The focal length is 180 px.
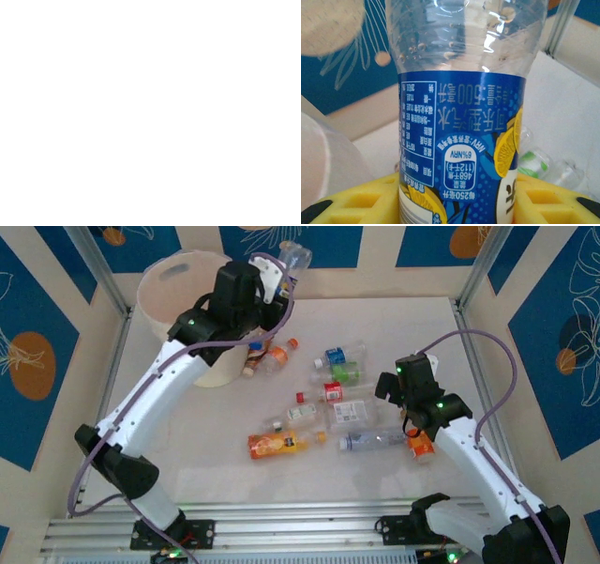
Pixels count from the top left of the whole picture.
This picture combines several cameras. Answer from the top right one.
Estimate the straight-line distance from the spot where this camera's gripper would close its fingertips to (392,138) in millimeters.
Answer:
489

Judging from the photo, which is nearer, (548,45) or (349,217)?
(349,217)

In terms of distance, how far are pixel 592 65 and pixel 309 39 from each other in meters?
0.822

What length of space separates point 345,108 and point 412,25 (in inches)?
19.04

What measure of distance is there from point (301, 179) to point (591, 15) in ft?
2.853

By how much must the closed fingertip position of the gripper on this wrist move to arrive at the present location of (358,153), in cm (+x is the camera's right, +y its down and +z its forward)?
(-12.6, 2.2, 15.3)

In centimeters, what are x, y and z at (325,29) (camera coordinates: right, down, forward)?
(-23.3, -15.2, 33.6)

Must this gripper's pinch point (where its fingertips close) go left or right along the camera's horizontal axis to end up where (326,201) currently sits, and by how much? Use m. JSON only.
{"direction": "left", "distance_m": 0.045}

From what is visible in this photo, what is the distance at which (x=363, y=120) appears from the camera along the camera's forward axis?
53.0 cm

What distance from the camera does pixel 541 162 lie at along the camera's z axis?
40.5 cm

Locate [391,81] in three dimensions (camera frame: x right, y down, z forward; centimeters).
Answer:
(-15.8, -8.0, 48.7)

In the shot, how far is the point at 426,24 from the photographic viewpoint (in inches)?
2.38

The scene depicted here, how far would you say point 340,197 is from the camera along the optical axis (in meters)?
0.066

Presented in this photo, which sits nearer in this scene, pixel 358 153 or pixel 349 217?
pixel 349 217

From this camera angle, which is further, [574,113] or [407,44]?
[574,113]

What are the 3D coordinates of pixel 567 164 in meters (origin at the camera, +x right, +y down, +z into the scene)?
(0.270, 0.124, 0.423)

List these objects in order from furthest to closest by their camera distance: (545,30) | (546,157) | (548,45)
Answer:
(548,45) → (545,30) → (546,157)

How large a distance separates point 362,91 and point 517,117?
47.4cm

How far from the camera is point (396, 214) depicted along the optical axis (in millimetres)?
69

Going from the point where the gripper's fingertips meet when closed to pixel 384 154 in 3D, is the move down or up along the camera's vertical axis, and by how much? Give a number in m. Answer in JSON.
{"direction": "down", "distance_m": 0.087}

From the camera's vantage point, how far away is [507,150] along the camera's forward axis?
0.193 ft

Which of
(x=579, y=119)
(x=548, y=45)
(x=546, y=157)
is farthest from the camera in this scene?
(x=548, y=45)

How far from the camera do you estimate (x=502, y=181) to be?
0.059 m

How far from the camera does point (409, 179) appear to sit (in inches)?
2.40

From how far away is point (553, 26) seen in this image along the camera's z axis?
0.673 meters

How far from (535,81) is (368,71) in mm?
525

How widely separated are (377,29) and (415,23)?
0.376 m
